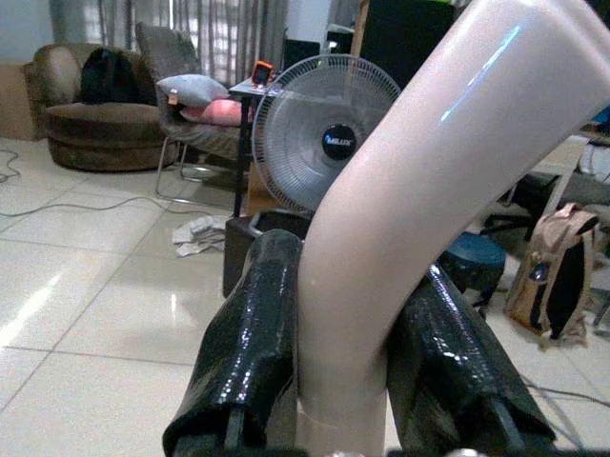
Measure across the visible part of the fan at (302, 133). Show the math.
Physical size: about 39.7 cm
Opposite edges: (266, 184), (357, 58)
Size in the image = sqrt((357 - 266)^2 + (184 - 58)^2) = 155 px
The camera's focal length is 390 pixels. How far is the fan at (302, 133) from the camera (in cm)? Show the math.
Depth = focal length * physical size / size in the image = 390 * 39.7 / 155 = 99.9 cm
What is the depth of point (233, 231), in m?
1.165
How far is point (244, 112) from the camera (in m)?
1.229
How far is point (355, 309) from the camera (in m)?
0.067
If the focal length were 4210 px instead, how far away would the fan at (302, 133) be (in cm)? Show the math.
Depth = focal length * physical size / size in the image = 4210 * 39.7 / 155 = 1078.3 cm
